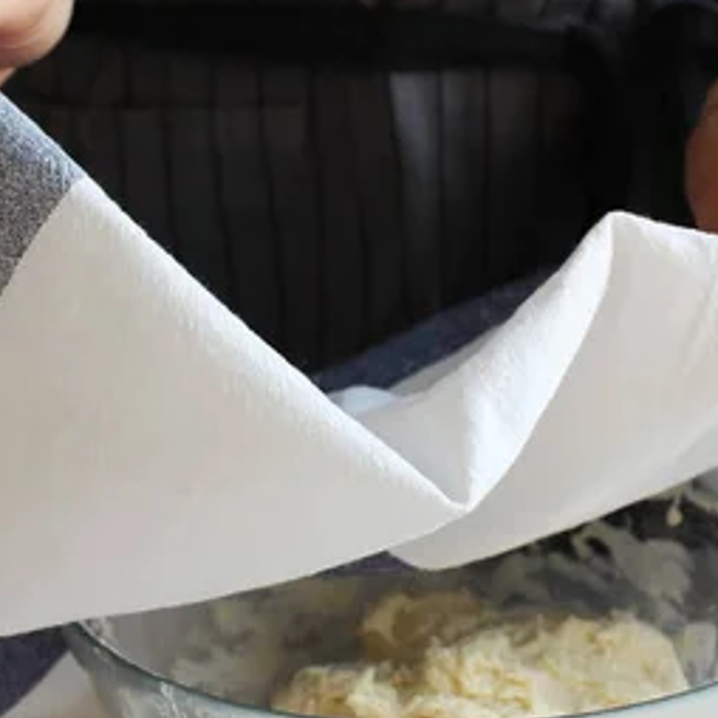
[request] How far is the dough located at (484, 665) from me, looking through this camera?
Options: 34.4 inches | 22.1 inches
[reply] 34.4 inches
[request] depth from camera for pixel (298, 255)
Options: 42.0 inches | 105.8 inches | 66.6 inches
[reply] 42.0 inches
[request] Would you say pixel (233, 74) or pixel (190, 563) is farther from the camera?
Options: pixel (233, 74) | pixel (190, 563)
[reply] pixel (233, 74)
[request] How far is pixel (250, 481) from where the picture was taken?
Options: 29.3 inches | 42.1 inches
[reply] 29.3 inches
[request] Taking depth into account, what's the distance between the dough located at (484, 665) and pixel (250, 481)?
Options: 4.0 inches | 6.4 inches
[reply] 6.4 inches
